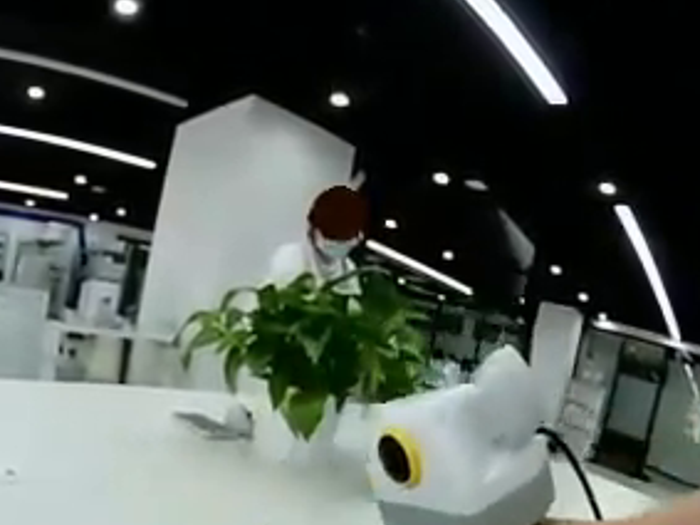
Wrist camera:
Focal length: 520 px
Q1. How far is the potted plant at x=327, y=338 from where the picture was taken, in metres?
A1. It's 0.741 m away.

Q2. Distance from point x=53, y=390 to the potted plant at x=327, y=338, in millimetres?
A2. Somewhere around 631 mm.

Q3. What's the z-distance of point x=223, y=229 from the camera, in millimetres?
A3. Its depth is about 3156 mm.

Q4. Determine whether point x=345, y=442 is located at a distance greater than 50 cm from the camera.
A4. Yes.

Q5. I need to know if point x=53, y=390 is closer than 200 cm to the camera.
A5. Yes.

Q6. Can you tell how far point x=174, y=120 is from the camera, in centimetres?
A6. It's about 426.3 cm away.

